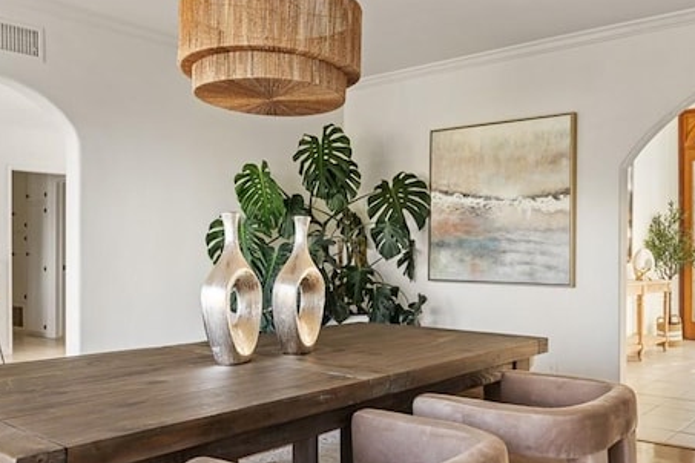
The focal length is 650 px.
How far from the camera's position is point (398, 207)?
4852 mm

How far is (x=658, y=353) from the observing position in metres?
6.87

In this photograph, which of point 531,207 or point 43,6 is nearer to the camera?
point 43,6

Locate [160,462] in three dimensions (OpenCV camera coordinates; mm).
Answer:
(-431, 533, 1527)

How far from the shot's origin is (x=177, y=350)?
8.10 ft

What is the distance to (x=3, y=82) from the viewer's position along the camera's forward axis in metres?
3.68

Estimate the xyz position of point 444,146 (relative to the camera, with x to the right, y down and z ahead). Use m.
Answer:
(0.74, -0.65, 4.95)

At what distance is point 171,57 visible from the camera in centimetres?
442

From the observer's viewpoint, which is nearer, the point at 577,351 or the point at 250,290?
the point at 250,290

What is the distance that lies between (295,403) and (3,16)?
9.92ft

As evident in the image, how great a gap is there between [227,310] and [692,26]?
331 cm

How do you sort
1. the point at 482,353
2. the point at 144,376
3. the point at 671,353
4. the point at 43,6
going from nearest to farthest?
the point at 144,376
the point at 482,353
the point at 43,6
the point at 671,353

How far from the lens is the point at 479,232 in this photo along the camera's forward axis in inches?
186

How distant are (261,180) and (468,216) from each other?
1.53 meters

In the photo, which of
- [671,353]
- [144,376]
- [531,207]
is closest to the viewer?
[144,376]

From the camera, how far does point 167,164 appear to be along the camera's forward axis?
4.40 metres

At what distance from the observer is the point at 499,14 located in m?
3.87

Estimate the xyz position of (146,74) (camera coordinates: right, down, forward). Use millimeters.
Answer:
(-1294, -1015, 4306)

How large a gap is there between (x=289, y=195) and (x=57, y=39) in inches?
79.7

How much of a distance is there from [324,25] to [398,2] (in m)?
1.83

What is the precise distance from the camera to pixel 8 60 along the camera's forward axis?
3653 mm

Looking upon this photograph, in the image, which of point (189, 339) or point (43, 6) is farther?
point (189, 339)

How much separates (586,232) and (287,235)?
2043 millimetres
